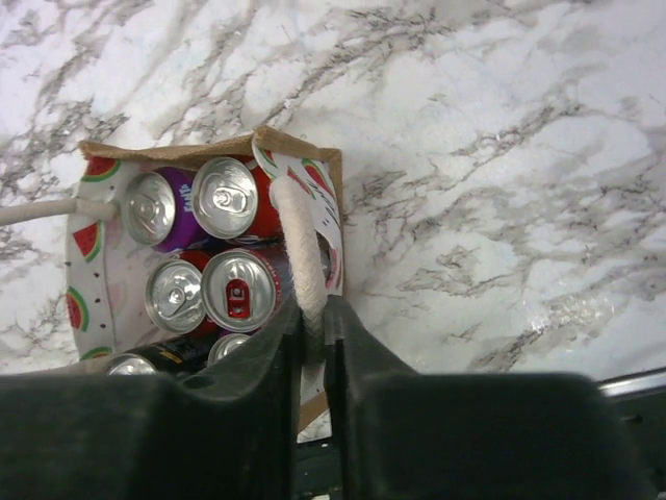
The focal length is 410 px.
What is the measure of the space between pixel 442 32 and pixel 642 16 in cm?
14.2

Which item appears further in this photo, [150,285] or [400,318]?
[400,318]

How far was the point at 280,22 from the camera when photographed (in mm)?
384

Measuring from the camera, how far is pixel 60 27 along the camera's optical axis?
0.47 m

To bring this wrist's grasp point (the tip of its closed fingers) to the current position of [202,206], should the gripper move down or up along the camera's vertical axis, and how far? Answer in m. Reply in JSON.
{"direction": "up", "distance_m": 0.049}

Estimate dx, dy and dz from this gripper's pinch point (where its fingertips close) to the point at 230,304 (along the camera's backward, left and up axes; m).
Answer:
(-0.107, 0.058, -0.015)

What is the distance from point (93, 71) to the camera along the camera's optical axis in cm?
45.5

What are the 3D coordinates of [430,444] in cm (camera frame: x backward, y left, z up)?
(-3.1, -0.7, -1.5)

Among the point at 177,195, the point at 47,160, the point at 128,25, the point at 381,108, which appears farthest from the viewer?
the point at 47,160

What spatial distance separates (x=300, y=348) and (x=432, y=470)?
96mm

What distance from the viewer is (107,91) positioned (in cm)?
44.9

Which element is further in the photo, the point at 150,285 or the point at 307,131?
the point at 307,131

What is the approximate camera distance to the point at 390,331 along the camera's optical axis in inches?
14.25

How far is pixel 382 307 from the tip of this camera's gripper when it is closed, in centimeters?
22.2

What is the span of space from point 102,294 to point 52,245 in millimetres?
253

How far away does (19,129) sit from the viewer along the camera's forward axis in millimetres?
493

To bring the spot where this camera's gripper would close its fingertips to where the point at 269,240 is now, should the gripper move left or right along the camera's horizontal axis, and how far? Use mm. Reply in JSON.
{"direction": "left", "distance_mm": 39}

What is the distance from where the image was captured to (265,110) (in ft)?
1.29

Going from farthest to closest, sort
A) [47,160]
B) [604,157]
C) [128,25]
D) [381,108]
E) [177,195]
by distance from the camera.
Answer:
[47,160] → [128,25] → [381,108] → [604,157] → [177,195]

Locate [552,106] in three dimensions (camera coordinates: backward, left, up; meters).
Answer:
(-0.317, -0.170, 0.113)

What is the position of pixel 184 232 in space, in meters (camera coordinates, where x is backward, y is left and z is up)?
(-0.291, 0.107, 0.014)

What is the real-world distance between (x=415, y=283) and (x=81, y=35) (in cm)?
46.1

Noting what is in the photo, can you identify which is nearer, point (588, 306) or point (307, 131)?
point (588, 306)

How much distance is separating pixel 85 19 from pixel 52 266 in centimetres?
28.6

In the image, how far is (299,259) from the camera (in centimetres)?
12.7

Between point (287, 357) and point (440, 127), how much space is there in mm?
296

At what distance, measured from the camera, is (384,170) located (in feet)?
1.18
